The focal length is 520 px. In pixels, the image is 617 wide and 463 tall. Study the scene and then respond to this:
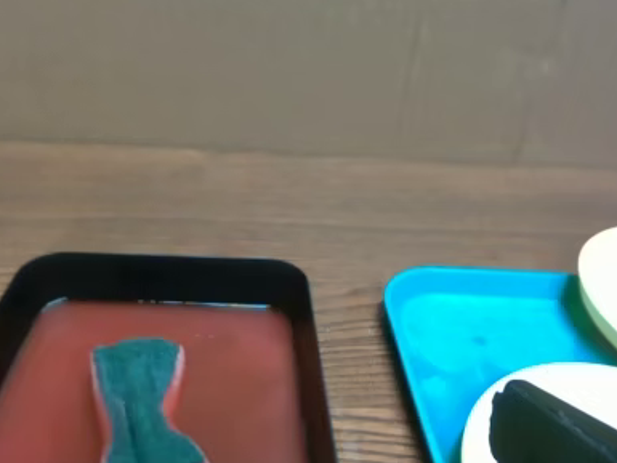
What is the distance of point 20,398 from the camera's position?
0.275 meters

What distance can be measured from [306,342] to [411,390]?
0.212 feet

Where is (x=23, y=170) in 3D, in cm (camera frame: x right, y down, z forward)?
(-30.5, -6.5, 52.0)

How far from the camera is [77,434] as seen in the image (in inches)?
10.35

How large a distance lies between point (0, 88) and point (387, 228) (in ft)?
1.521

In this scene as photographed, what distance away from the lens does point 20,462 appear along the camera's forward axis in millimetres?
244

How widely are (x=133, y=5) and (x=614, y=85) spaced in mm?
540

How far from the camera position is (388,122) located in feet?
2.037

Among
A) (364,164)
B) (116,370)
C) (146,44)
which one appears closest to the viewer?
(116,370)

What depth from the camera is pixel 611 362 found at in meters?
0.365

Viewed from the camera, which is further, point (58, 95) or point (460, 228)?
point (58, 95)

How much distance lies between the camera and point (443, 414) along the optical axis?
1.017ft

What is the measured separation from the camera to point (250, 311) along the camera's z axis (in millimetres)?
362

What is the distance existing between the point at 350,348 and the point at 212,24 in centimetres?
38.2

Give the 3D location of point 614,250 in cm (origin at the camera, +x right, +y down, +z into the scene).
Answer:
(22.9, 1.4, 42.4)

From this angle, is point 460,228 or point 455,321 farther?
point 460,228

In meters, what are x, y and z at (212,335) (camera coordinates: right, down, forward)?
(-0.064, 0.068, 0.338)

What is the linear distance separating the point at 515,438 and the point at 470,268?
1.082 ft

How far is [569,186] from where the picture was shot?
1.999 feet

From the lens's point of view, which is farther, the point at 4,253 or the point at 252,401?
the point at 4,253

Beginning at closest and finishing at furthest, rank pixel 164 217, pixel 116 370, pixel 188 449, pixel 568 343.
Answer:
pixel 188 449
pixel 116 370
pixel 568 343
pixel 164 217

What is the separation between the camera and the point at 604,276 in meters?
0.404

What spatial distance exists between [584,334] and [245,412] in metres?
0.245
